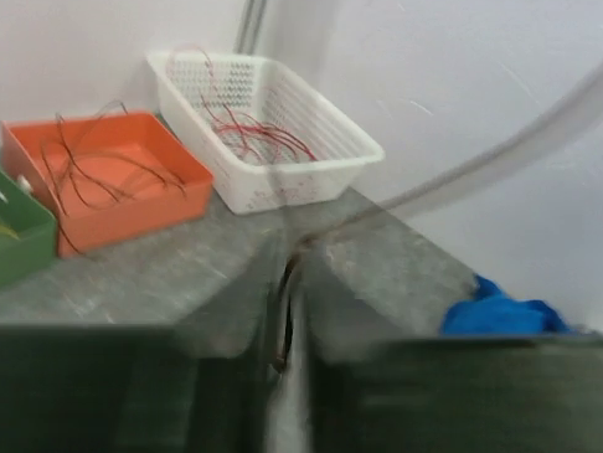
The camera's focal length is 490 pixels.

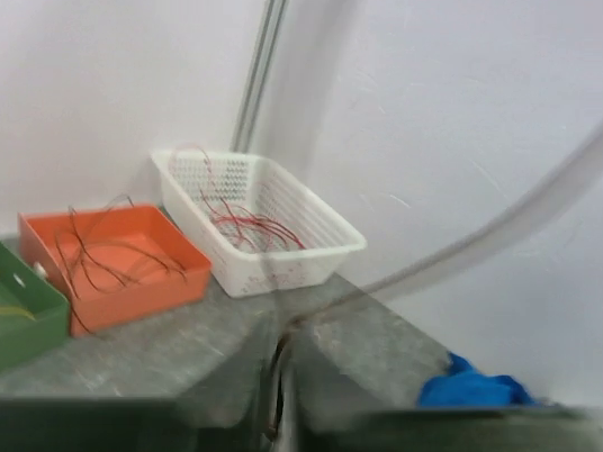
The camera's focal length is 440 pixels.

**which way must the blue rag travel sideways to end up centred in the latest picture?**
left

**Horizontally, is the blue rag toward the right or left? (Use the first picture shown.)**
right

